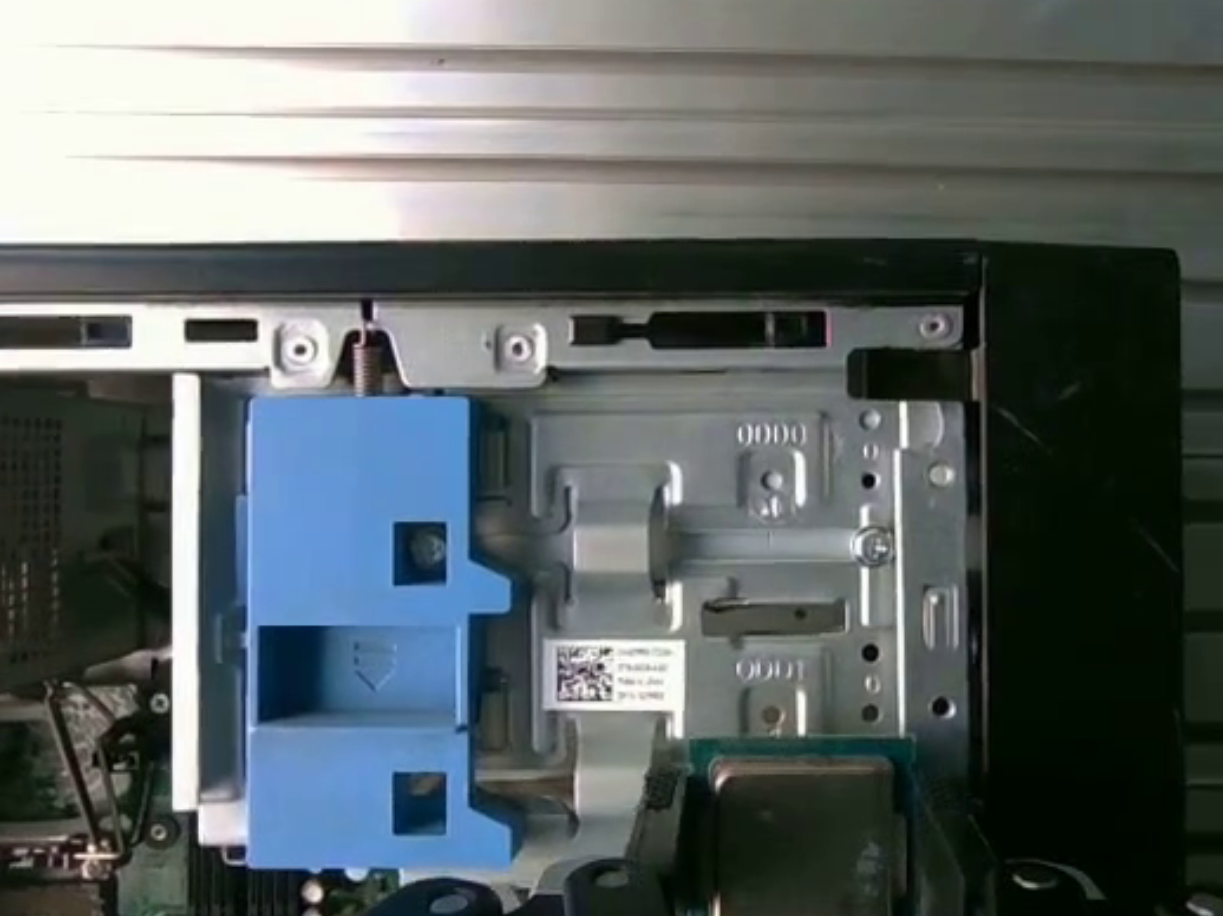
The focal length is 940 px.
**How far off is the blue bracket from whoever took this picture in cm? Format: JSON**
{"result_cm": 16.2}

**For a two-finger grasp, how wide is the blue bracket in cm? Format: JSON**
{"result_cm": 4.1}

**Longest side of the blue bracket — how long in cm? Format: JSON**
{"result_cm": 8.1}

